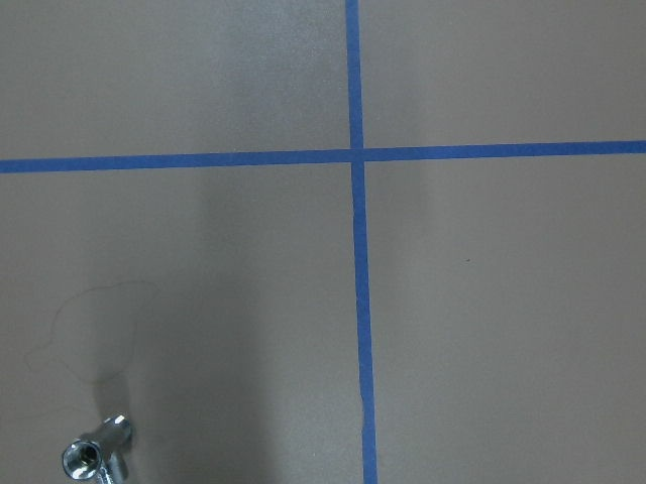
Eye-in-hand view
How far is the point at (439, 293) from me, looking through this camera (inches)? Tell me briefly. Roughly 13.9 inches from the viewpoint.
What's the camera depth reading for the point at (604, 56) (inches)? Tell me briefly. Somewhere near 14.4 inches.
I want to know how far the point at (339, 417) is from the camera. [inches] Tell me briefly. About 13.6 inches.
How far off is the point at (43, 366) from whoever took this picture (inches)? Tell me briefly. I'd say 13.4 inches.
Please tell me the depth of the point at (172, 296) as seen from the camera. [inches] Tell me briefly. Close to 13.6 inches.
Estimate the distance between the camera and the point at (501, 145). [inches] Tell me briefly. I'd say 14.2 inches.
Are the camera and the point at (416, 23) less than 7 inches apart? No.
